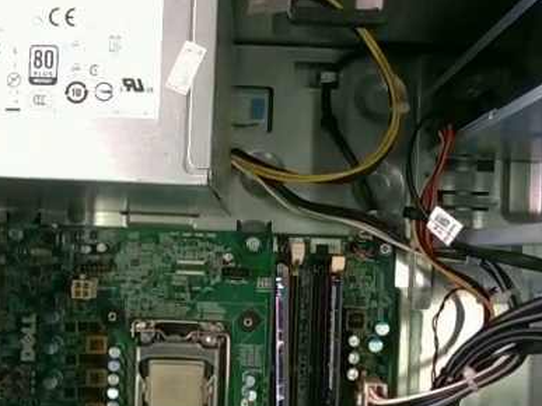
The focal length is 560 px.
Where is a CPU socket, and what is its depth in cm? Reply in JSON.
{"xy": [179, 354], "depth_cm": 30.1}
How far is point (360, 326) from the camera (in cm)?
29.8
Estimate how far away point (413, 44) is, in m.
0.30
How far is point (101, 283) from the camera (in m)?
0.31
